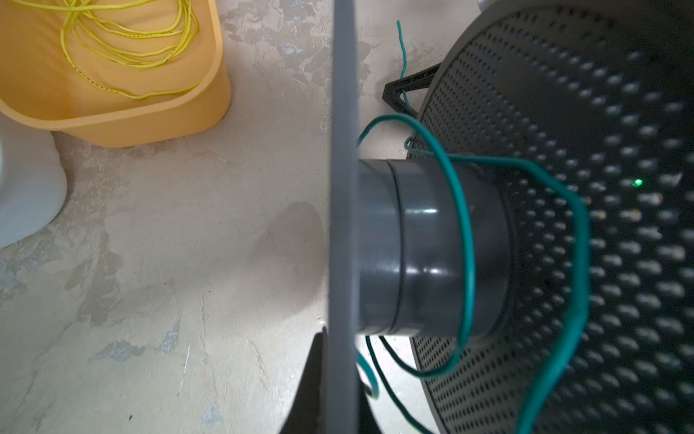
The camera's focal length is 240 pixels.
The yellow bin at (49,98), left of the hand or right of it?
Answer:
left
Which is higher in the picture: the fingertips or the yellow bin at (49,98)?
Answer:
the yellow bin at (49,98)
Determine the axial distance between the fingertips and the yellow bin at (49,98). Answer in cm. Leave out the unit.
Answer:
16.5
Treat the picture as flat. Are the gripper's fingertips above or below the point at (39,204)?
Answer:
below
